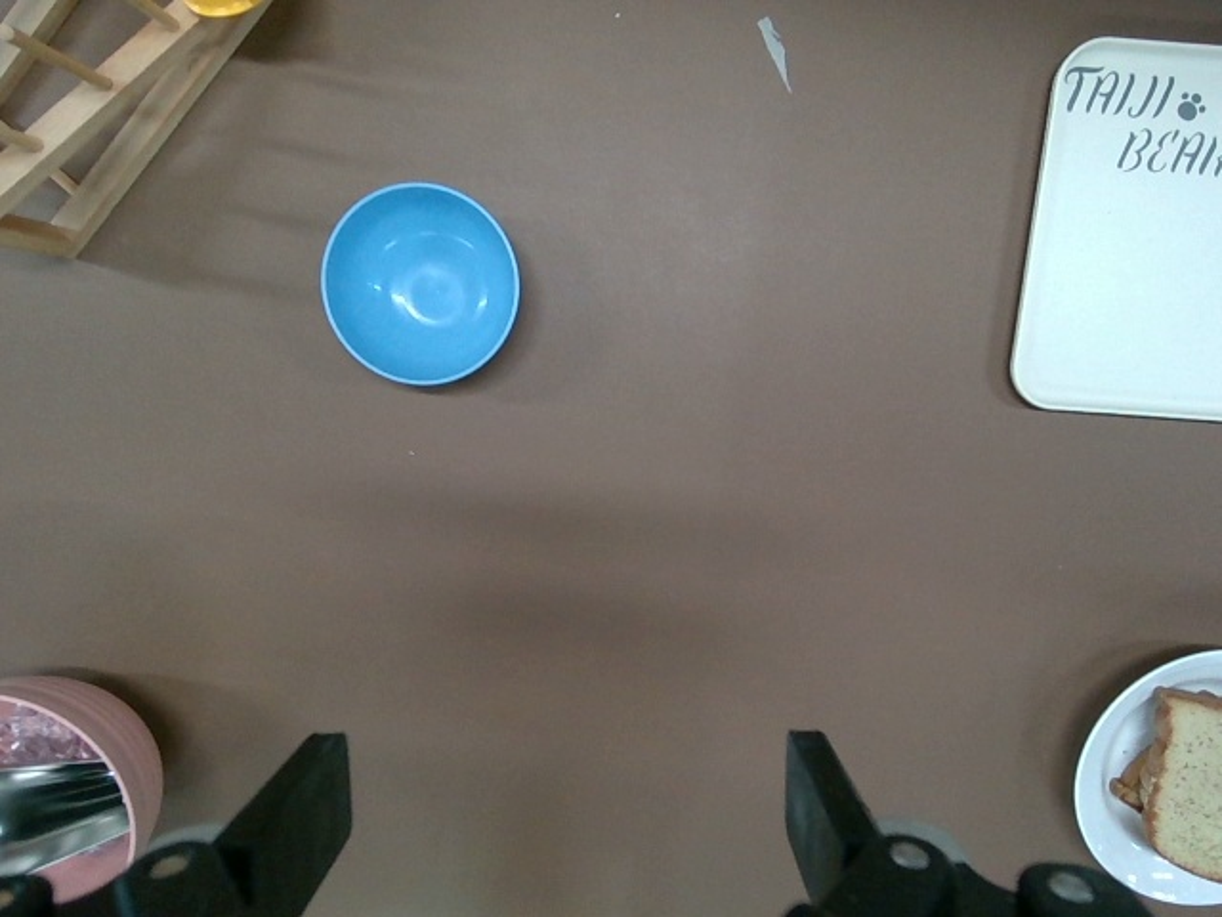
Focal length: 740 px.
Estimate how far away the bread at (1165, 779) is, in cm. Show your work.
Real size ≈ 13.3 cm
Edge pixels: (1165, 688), (1165, 858)
Size in the image = 858 - 688 = 170 px
Distance = focal length × real size / size in the image = 740 × 13.3 / 170 = 57.9 cm
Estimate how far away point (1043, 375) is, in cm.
56.0
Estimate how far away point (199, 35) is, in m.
0.477
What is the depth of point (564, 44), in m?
0.522
